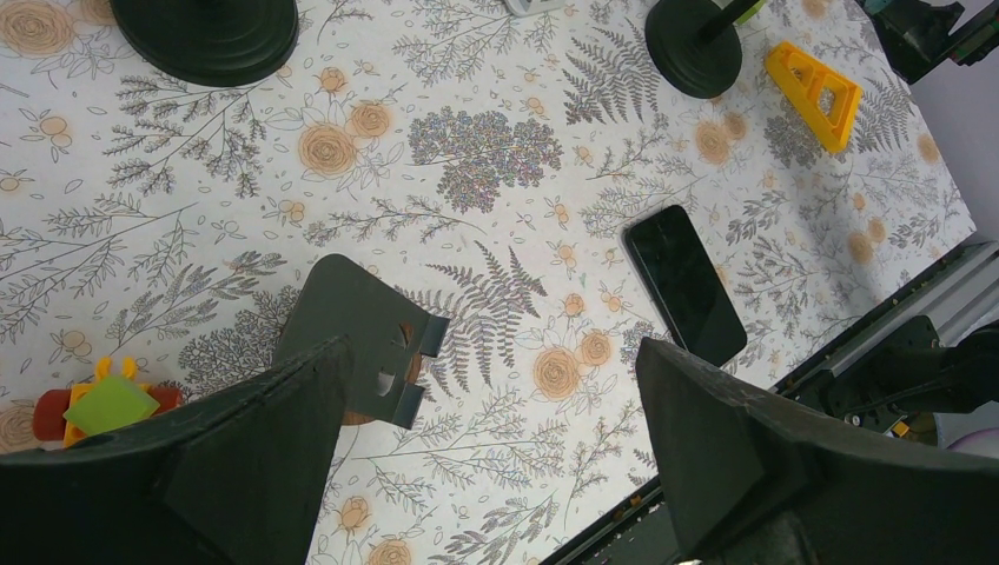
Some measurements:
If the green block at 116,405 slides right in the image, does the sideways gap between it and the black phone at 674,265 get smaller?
yes
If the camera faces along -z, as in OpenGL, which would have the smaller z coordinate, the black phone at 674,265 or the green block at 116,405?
the black phone
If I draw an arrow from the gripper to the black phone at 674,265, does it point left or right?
right
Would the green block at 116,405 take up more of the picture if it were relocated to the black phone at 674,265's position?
no
